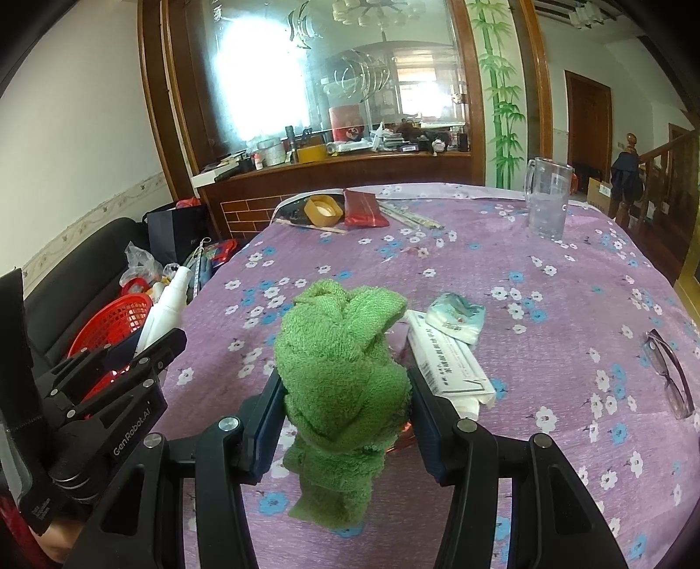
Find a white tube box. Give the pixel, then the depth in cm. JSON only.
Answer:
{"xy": [451, 360], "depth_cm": 20.5}

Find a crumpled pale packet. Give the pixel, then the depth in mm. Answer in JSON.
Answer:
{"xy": [456, 317], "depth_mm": 230}

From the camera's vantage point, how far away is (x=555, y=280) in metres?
0.303

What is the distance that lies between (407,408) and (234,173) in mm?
1189

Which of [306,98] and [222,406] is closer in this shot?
[222,406]

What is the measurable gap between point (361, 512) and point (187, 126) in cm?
146.3

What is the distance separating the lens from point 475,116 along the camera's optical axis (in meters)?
0.622

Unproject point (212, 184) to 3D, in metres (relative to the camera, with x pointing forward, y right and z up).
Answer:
(1.069, -0.630, 0.557)

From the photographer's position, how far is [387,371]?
0.307 ft

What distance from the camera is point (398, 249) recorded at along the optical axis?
0.420m

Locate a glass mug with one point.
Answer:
(547, 204)

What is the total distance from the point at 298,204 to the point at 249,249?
0.555 ft

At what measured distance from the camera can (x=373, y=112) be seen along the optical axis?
2.694 feet

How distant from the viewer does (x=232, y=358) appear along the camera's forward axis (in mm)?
283

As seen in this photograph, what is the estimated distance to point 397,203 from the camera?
0.596 metres

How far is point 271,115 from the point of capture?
94.2 centimetres

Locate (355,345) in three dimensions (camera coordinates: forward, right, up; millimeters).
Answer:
(95, 4, -16)

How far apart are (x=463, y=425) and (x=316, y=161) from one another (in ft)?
3.045

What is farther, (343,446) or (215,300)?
(215,300)

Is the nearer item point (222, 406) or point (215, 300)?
point (222, 406)
